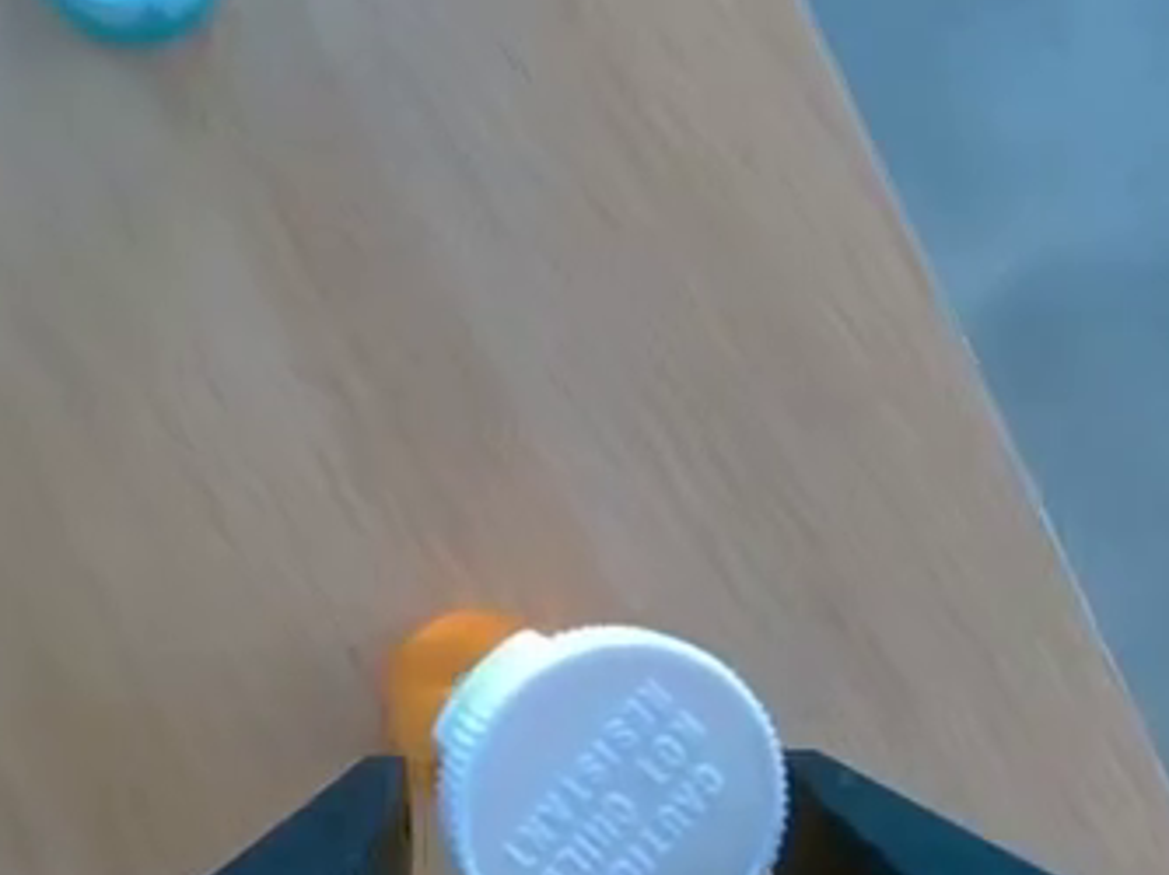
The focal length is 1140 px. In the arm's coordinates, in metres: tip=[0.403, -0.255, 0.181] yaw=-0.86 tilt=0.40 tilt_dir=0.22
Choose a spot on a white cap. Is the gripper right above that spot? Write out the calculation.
White cap: at (614, 799)
Where the gripper would land: (610, 798)
Error right in the image ~ -0.006 m
Error up in the image ~ 0.004 m
Image right, in the arm's axes = (cos(yaw), sin(yaw)) = (cos(-0.86), sin(-0.86)) = (0.652, -0.758)
Image up, in the arm's axes = (-sin(yaw), cos(yaw)) = (0.758, 0.652)
Move = error right * image right + error up * image up = -0.006 * (0.652, -0.758) + 0.004 * (0.758, 0.652) = (-0.001, 0.007) m
Goal = tip + move = (0.403, -0.255) + (-0.001, 0.007) = (0.402, -0.248) m
Length of the move = sqrt((-0.001)**2 + 0.007**2) = 0.007 m
Lined up (within 0.02 m)? 0.007 < 0.02, so yes
